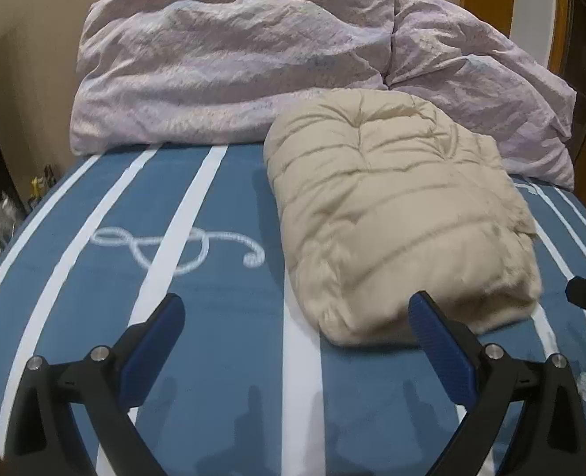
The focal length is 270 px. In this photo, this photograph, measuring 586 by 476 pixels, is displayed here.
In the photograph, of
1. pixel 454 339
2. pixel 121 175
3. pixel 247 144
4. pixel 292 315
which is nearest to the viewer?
pixel 454 339

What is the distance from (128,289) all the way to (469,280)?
283mm

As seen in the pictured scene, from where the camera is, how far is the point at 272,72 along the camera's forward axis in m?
0.383

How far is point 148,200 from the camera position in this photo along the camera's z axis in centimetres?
32.2

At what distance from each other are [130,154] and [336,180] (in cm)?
39.6

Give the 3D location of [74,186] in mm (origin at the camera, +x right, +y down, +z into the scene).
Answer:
(-366, -79, 340)

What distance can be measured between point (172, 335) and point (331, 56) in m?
0.442

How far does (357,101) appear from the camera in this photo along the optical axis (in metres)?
0.292

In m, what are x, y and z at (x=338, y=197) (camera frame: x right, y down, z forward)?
(0.037, -0.032, 0.213)

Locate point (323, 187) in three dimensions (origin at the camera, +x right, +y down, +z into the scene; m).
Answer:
(0.025, -0.042, 0.224)

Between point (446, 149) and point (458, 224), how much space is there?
0.144 m

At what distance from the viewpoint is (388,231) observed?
180 mm

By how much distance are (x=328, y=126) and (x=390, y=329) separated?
0.205m

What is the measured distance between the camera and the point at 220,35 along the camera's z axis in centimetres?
34.7

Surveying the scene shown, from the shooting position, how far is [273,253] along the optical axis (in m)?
0.270

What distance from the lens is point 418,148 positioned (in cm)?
24.4

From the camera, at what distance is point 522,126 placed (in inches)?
14.73

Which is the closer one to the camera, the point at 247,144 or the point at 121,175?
the point at 121,175

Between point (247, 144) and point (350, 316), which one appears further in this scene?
point (247, 144)

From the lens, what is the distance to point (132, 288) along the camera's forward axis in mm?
225

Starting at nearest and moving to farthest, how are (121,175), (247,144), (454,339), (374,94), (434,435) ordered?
(454,339) → (434,435) → (374,94) → (121,175) → (247,144)

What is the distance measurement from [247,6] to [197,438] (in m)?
0.546

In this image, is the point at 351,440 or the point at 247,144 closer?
the point at 351,440
